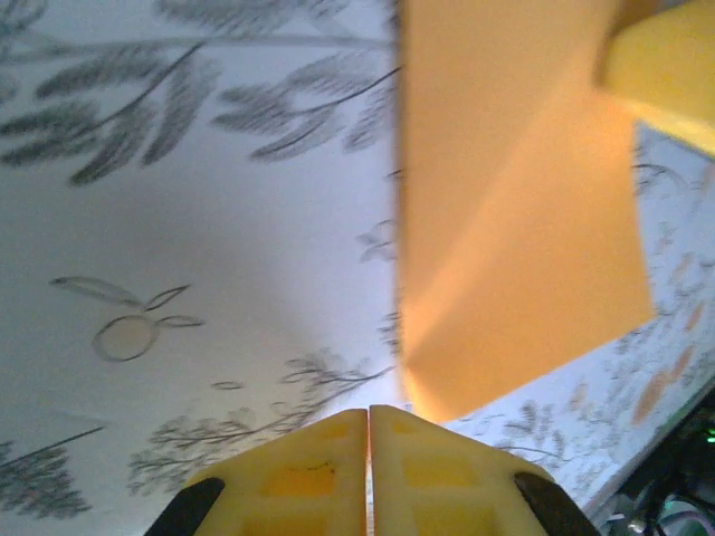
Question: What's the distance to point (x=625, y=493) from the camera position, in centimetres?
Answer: 29.9 cm

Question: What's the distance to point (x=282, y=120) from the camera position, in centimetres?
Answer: 7.2 cm

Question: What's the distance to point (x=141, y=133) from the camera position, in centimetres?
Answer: 6.1 cm

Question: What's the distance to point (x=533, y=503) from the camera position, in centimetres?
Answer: 5.6 cm

